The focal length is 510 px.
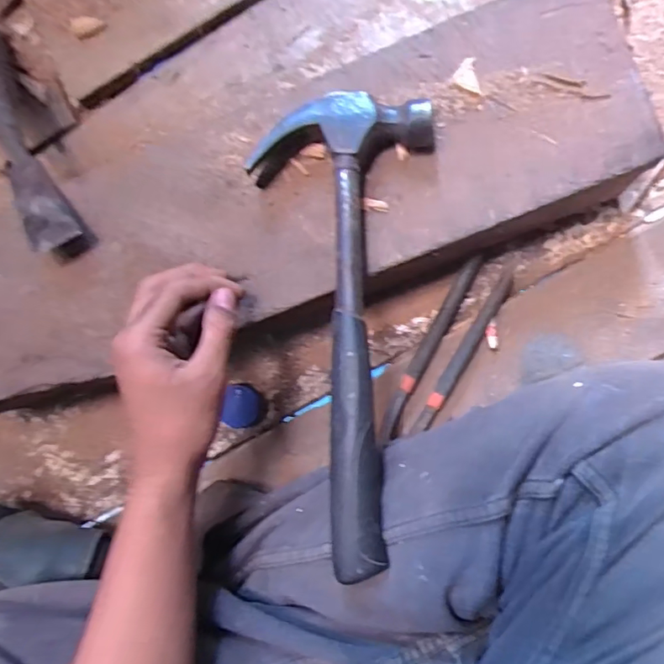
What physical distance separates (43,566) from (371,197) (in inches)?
14.85

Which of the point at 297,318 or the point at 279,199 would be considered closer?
the point at 279,199

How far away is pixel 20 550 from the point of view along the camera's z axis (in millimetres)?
417

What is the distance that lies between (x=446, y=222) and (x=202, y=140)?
0.181 meters

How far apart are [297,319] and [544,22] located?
0.288 meters

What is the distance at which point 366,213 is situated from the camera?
1.229 ft

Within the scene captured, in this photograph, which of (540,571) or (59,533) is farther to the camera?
(59,533)

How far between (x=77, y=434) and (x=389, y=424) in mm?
292

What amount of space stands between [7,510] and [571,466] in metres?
0.455

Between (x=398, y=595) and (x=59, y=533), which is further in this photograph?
(x=59, y=533)

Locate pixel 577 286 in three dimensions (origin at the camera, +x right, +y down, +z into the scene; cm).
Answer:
(20.7, -3.7, 41.1)

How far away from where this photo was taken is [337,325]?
1.118 feet

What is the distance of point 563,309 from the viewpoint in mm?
412

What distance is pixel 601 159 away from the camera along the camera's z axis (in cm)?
34.9

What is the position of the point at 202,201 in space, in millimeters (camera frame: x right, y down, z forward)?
(-88, -90, 399)

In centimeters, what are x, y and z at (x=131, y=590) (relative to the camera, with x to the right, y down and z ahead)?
(-11.2, 14.9, 29.8)

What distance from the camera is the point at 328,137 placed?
359 mm

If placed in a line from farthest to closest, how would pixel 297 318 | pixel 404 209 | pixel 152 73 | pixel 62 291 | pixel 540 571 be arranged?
1. pixel 152 73
2. pixel 297 318
3. pixel 62 291
4. pixel 404 209
5. pixel 540 571

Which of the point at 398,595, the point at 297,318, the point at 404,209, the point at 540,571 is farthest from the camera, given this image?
the point at 297,318

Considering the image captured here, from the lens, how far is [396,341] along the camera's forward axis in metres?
0.451

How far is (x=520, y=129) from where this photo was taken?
1.185 ft

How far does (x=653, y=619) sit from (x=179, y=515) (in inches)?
10.56

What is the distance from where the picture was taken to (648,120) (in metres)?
0.347
